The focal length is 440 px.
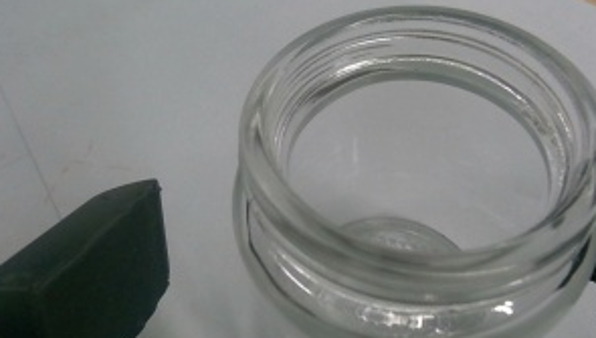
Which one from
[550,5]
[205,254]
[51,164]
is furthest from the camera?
[550,5]

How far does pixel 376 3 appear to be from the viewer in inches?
10.51

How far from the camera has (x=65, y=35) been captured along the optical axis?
27.3 cm

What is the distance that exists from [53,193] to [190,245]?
2.81 inches

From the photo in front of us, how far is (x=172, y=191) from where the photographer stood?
0.640ft

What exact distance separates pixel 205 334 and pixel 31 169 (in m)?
0.12

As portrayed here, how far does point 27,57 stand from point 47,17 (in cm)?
3.8

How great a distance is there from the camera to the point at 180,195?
0.636ft

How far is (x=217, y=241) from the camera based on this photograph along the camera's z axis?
0.583ft

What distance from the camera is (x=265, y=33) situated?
0.26 m

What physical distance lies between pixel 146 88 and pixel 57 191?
0.226 feet

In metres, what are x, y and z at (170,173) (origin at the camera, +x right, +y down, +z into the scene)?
(-0.056, 0.002, 0.202)

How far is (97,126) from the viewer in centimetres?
22.4

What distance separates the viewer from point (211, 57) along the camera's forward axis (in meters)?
0.25

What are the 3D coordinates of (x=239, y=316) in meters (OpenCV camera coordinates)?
(-0.020, 0.053, 0.159)

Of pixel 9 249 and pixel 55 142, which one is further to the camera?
pixel 55 142

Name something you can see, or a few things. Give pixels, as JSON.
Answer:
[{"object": "glass jar", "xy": [419, 221]}]

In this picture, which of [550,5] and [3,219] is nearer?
[3,219]
